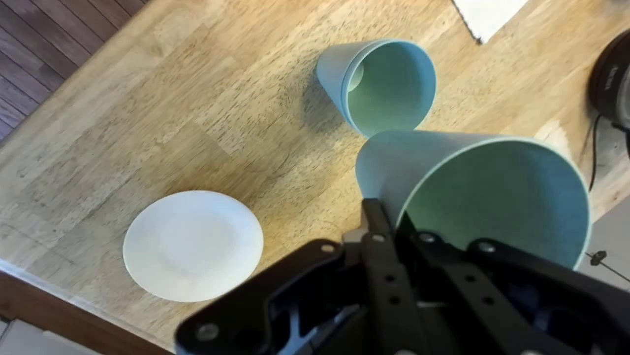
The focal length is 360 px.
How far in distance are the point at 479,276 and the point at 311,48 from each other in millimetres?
374

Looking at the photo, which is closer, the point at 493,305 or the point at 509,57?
the point at 493,305

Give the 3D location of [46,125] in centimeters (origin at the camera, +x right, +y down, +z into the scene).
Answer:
(-28.4, -5.7, 37.9)

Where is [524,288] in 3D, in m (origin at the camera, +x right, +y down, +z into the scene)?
(0.062, 0.032, 0.108)

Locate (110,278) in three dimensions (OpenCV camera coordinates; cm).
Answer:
(-27.1, 12.8, 47.4)

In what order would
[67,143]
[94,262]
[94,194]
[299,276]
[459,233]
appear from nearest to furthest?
[299,276]
[459,233]
[67,143]
[94,194]
[94,262]

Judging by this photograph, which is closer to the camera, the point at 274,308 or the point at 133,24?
the point at 274,308

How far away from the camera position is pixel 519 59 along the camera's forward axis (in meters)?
0.514

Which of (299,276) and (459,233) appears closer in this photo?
(299,276)

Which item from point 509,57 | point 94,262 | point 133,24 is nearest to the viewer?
point 133,24

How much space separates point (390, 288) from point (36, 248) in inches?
19.30

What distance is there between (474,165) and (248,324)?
6.07 inches

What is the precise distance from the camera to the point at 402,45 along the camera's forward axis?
319 millimetres

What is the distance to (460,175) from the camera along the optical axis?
0.209 meters

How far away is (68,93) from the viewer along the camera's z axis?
0.373 m

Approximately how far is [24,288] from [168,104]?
1.481 metres

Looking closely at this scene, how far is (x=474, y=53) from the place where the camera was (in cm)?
48.8

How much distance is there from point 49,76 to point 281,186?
3.539 ft

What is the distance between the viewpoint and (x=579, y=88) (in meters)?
0.569

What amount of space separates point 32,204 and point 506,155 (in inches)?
18.73

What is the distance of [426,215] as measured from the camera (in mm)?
229

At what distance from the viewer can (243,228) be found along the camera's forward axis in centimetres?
48.8

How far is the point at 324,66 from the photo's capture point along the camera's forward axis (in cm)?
39.1
